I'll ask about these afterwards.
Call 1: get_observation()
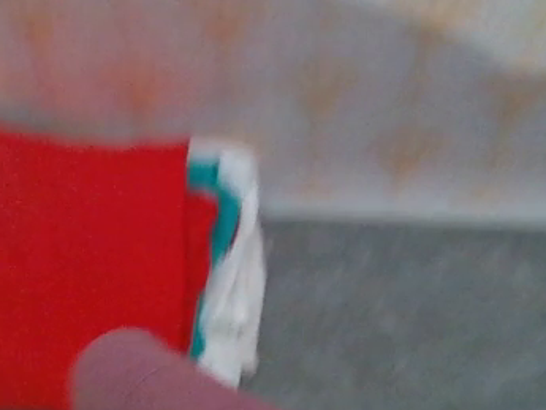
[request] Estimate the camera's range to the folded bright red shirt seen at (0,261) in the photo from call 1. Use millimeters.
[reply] 401 mm
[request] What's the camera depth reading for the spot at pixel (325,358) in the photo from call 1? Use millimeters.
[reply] 430 mm
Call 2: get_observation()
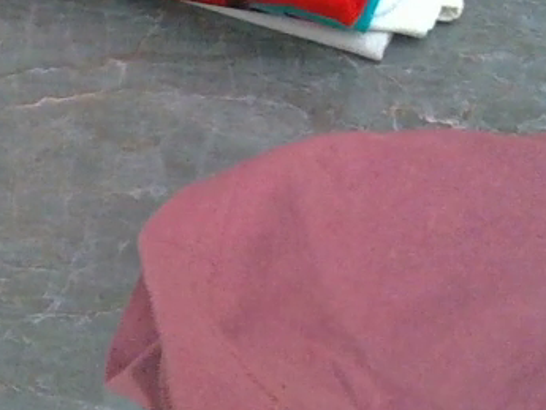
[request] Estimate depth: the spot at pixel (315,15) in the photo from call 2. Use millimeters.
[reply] 319 mm
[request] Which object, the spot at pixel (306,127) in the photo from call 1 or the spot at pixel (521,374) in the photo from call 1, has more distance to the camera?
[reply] the spot at pixel (306,127) in the photo from call 1
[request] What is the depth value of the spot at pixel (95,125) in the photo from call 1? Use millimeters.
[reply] 514 mm
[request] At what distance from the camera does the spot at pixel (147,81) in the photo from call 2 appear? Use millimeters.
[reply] 324 mm
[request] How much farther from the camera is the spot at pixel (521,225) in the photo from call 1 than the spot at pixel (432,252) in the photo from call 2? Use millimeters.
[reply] 252 mm
